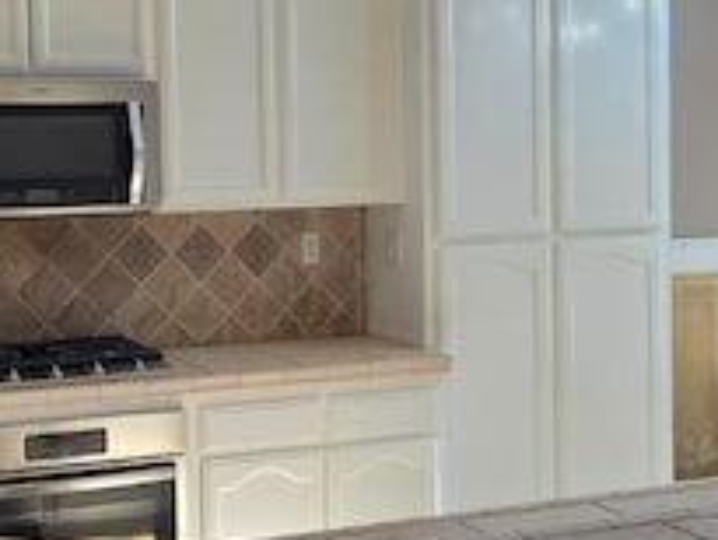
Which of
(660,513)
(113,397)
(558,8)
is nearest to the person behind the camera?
(660,513)

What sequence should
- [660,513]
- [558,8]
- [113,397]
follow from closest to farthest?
[660,513] → [113,397] → [558,8]

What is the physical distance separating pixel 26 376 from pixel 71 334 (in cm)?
54

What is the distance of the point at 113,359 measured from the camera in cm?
414

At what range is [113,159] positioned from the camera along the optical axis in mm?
4105

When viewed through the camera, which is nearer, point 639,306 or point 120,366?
point 120,366

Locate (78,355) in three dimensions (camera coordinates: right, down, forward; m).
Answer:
(-0.82, 0.25, 4.16)

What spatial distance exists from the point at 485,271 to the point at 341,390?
26.4 inches

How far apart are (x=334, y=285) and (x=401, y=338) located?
0.34m

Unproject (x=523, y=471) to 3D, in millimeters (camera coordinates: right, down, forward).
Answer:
(535, 654, 4728)

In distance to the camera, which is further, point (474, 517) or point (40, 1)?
point (40, 1)

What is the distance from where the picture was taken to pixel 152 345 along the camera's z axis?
457 cm

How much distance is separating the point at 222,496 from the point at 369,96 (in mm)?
1349

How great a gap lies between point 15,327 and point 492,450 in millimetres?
1570

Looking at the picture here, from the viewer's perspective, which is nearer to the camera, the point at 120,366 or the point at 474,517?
the point at 474,517

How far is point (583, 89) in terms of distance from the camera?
4734 mm

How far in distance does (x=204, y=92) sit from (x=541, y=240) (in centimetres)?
123

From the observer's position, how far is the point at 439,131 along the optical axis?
14.8 ft

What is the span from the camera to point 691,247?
18.3 feet

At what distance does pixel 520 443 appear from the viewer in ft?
15.5

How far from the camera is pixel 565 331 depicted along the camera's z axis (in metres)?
4.77

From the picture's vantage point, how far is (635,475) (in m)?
4.94

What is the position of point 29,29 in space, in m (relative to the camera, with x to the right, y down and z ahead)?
(-0.95, -0.69, 4.02)
